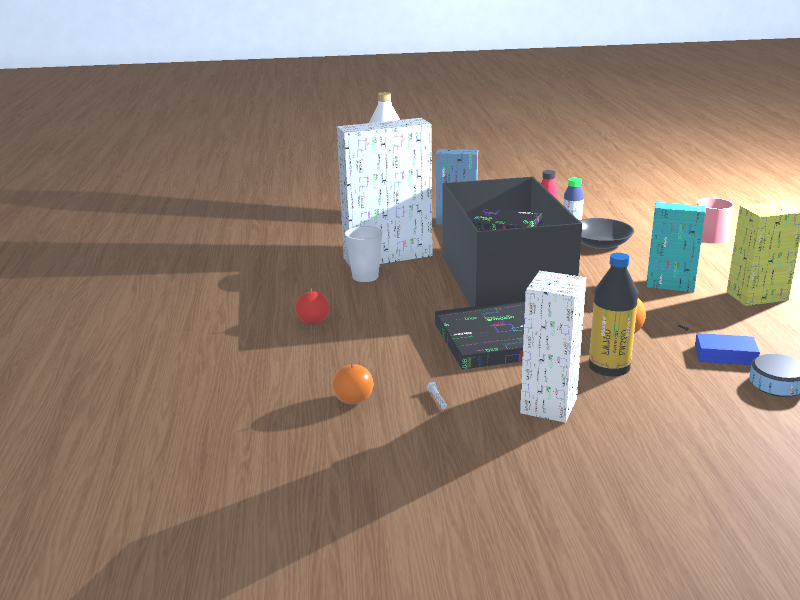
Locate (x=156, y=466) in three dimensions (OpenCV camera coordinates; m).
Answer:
(-0.346, 0.237, 1.216)

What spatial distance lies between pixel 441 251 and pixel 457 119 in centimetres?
124.1

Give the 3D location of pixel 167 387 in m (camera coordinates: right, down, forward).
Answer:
(-0.384, 0.144, 1.412)

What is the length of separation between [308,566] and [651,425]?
0.565 meters

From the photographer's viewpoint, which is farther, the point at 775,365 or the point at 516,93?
the point at 516,93

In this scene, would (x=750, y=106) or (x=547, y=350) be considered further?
(x=750, y=106)

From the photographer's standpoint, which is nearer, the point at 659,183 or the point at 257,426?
the point at 257,426

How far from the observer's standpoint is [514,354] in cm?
145.5

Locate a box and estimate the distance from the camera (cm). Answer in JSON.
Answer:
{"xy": [388, 185], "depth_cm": 179.5}

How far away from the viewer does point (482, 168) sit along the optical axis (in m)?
2.493

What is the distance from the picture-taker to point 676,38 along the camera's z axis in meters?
4.436

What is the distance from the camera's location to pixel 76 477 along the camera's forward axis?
119.7 centimetres

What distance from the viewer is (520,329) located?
1.511m

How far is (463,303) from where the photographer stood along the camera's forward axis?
5.502 ft

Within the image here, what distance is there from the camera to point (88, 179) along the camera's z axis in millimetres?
2479

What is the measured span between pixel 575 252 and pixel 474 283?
0.648 feet

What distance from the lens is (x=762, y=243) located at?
1.587 m

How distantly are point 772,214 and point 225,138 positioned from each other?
185.4 centimetres

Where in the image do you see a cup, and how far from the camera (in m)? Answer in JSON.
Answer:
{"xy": [364, 252], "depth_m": 1.742}
